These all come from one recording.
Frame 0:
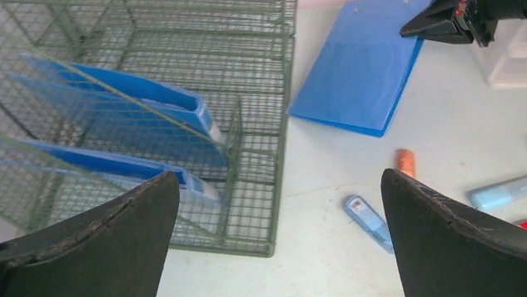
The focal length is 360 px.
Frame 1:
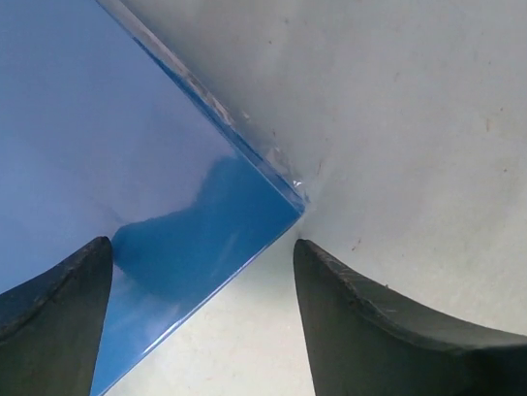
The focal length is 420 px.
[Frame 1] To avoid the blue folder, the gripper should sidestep right.
